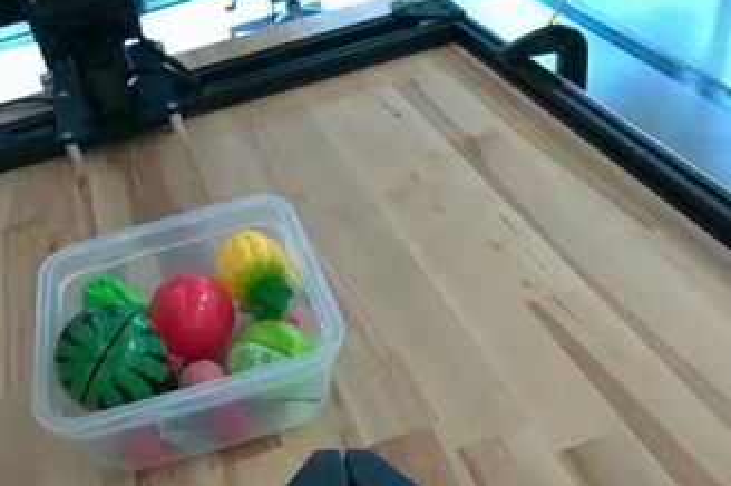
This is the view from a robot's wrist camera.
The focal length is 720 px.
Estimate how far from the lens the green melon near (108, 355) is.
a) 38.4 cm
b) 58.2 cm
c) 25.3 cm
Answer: a) 38.4 cm
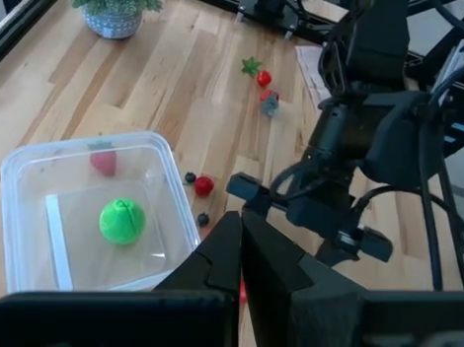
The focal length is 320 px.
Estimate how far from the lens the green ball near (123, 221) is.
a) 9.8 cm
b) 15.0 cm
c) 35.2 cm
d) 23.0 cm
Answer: c) 35.2 cm
